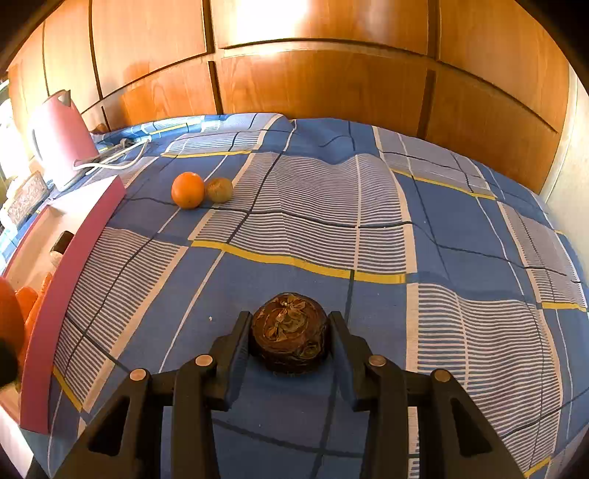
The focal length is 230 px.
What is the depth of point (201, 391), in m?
0.060
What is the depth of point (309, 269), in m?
0.151
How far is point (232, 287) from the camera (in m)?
0.143
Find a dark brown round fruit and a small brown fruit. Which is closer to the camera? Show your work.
Dark brown round fruit: pixel (289, 331), depth: about 10.3 cm
Small brown fruit: pixel (218, 189), depth: about 19.3 cm
Comparison: 10.3 < 19.3
Closer: dark brown round fruit
